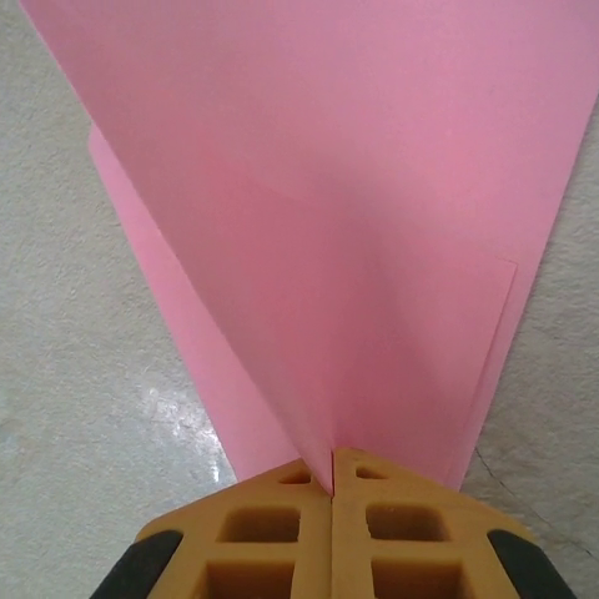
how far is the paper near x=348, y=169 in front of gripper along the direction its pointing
2.7 cm
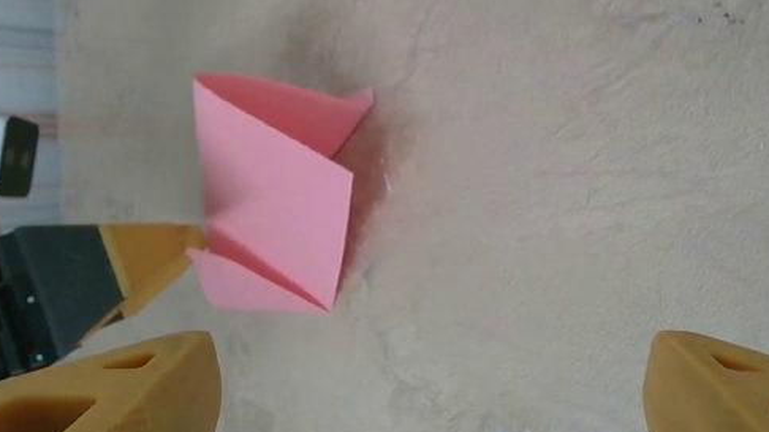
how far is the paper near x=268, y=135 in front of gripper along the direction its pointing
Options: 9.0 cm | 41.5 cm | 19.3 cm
19.3 cm
